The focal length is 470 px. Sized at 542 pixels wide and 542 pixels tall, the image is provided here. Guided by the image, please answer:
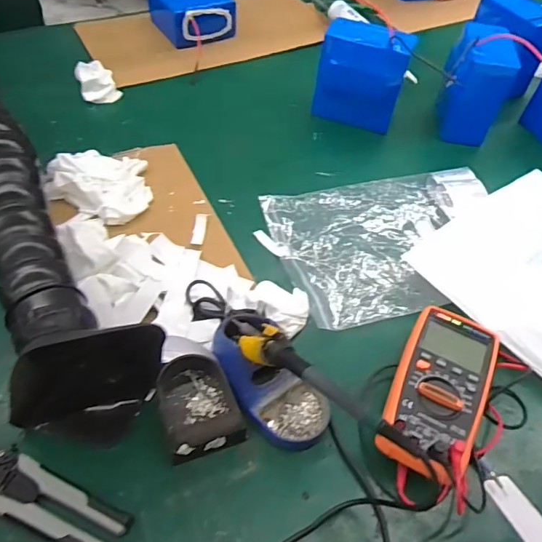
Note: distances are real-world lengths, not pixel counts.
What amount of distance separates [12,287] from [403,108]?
0.725m

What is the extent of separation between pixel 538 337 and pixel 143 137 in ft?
2.120

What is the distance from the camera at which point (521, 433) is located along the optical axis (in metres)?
0.510

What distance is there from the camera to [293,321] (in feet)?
1.857

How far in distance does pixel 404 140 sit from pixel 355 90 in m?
0.137

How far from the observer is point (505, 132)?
882 mm

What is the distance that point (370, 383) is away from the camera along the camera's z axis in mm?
522

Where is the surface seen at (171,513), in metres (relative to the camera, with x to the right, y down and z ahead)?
(-0.091, 0.222, 0.425)

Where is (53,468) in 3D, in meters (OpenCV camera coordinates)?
(-0.204, 0.185, 0.434)

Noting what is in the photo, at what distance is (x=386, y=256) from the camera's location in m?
0.644

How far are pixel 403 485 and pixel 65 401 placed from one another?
35.9 cm

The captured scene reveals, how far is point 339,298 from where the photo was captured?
597mm

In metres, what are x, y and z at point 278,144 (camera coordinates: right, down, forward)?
(0.012, -0.211, 0.797)

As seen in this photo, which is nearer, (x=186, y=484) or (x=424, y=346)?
(x=186, y=484)

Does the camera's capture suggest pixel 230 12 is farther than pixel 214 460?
Yes

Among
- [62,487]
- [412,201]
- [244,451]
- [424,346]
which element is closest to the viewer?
[62,487]

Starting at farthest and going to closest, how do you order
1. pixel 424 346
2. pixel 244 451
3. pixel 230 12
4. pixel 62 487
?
pixel 230 12
pixel 424 346
pixel 244 451
pixel 62 487

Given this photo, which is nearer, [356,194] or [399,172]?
[356,194]

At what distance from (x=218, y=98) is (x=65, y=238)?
1.448 ft

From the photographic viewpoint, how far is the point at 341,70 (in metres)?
0.779

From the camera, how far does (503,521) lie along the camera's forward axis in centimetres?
45.2

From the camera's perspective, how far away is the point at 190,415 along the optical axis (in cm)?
48.4

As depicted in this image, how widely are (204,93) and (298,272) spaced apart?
0.449 m
